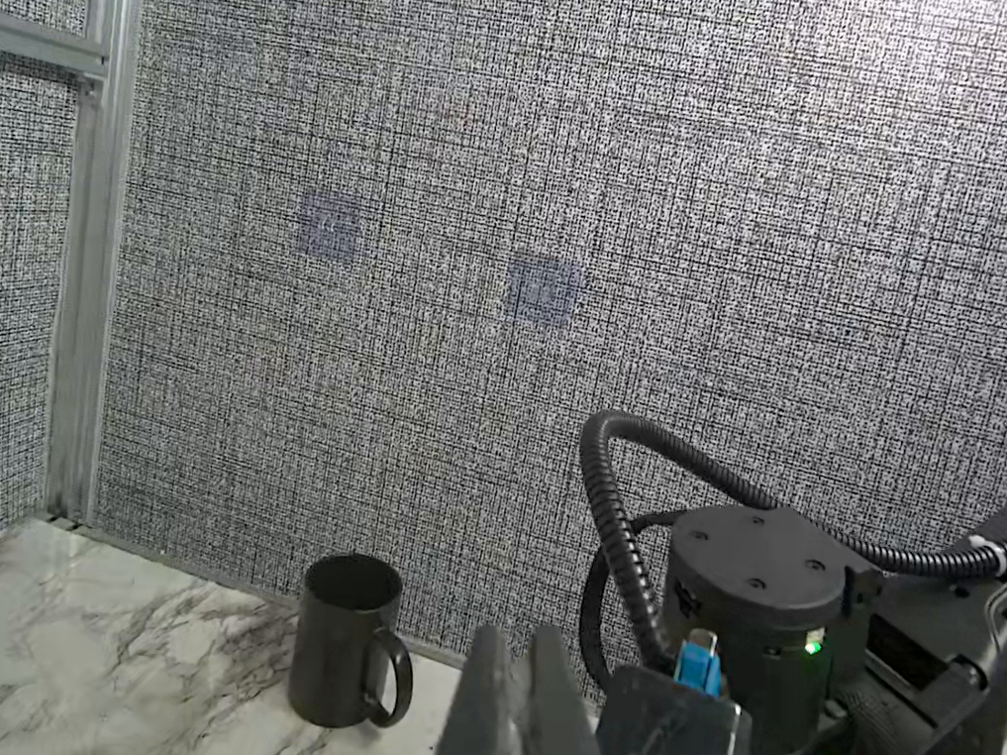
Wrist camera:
- From what you can see, is the black mug narrow enough to fit between fingers opened to 0.048 metres? Answer in JSON.
- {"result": false}
- Which way should someone move the black mug so it appears centred left-to-right in the photo, with the camera unchanged? Answer in JSON.
- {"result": "right"}
